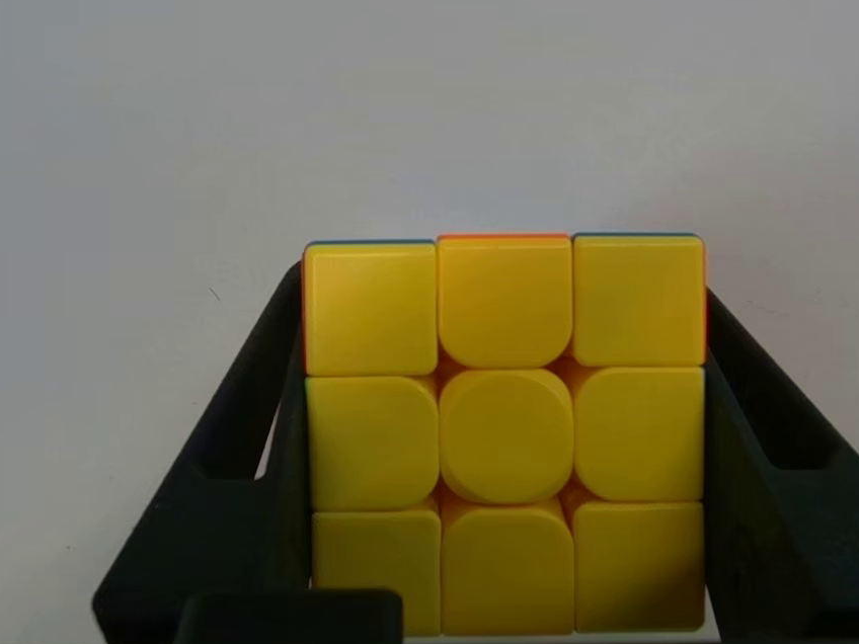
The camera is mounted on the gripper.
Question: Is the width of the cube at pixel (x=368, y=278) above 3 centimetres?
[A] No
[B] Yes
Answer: [A] No

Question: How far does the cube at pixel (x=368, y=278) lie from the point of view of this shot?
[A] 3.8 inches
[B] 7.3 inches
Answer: [A] 3.8 inches

